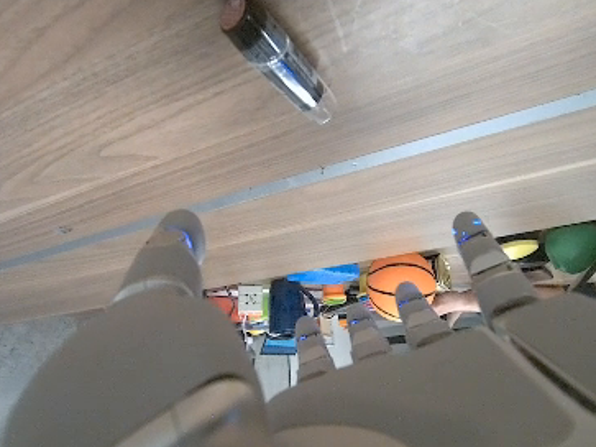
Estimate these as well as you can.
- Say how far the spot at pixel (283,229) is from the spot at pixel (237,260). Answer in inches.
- ~4.8 inches.
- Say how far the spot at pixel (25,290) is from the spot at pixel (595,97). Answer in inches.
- ~28.1 inches.
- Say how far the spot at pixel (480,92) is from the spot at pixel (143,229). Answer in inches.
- ~12.4 inches.
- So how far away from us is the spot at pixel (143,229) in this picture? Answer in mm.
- ~374 millimetres.
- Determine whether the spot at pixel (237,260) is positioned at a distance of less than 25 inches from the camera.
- Yes.
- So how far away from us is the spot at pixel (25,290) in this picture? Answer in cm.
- ~56.0 centimetres.
